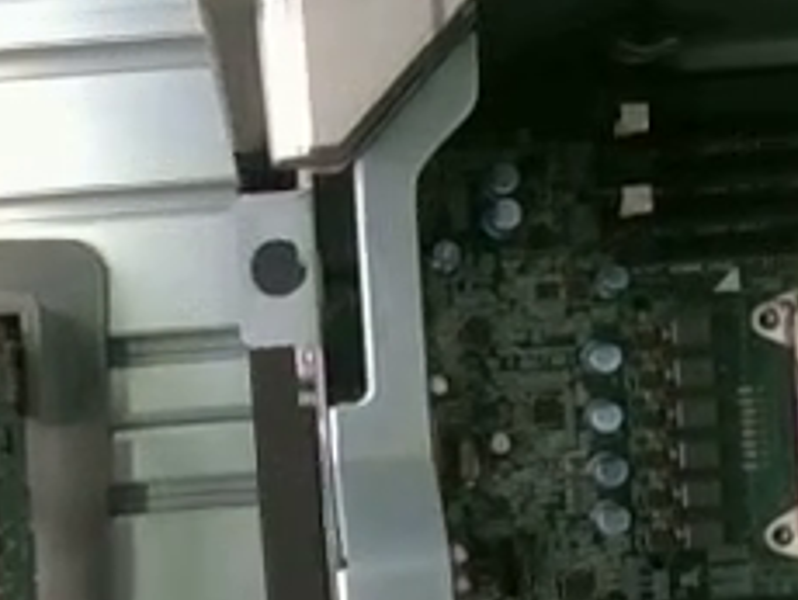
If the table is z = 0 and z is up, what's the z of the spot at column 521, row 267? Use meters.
0.018
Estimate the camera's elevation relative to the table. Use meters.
0.371
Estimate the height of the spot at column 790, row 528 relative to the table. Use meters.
0.018
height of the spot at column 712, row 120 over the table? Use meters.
0.023
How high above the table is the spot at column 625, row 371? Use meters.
0.019
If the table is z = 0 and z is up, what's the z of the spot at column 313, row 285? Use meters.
0.154
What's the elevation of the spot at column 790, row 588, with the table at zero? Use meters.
0.018
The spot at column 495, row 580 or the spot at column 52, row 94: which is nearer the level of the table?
spot at column 52, row 94
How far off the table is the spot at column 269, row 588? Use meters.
0.016
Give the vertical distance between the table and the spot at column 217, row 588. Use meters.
0.000
